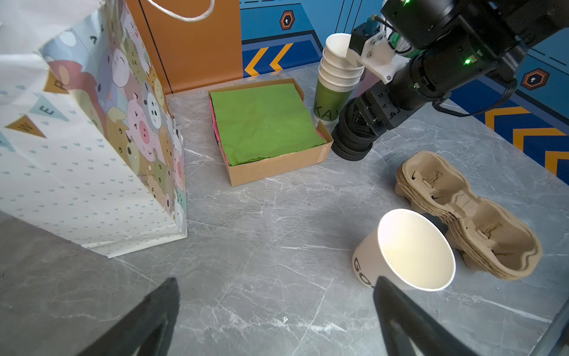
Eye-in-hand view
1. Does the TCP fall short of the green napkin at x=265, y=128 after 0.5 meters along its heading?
No
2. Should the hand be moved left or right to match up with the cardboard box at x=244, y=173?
left
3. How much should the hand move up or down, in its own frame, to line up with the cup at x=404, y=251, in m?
In the gripper frame, the vertical correction needed to align with the cup at x=404, y=251 is 0.136 meters down.
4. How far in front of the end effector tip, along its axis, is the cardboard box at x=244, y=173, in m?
Roughly 0.255 meters ahead of the tips.
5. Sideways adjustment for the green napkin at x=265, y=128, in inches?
Approximately 1.0 inches to the left.
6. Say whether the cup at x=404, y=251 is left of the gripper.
No
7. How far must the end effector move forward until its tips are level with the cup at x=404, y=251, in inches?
5.9 inches or so.
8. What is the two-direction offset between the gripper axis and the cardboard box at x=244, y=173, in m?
Shift 0.061 meters to the left and 0.070 meters down.
